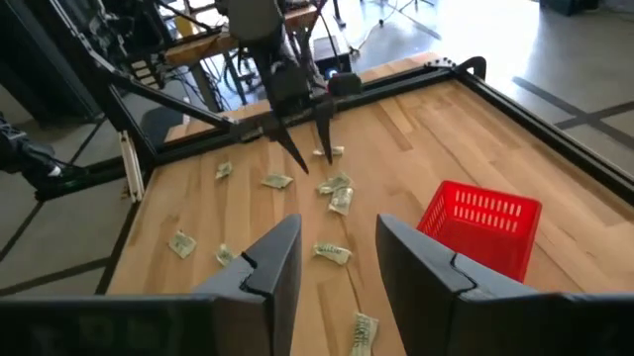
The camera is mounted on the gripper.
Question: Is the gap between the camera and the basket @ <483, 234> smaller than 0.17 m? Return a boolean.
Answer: False

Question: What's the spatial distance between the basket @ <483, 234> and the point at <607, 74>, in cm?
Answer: 243.8 cm or so.

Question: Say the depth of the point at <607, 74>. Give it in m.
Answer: Looks like 2.046 m.

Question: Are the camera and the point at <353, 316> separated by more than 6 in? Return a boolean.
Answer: True

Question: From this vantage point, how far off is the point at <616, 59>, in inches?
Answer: Roughly 84.6 in.

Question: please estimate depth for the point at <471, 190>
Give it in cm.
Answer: I'd estimate 40.4 cm.

